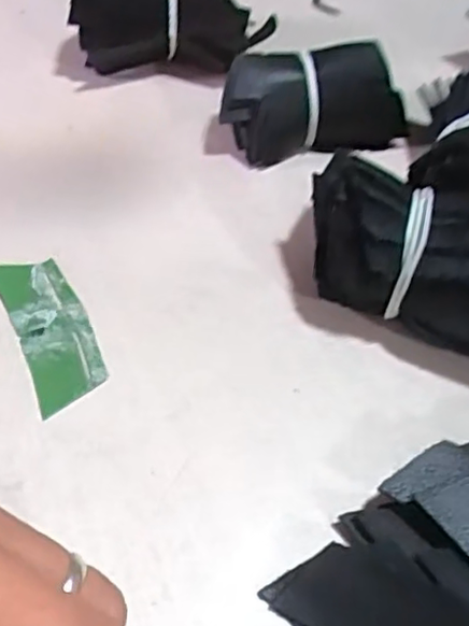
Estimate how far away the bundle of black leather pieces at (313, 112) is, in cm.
32.8
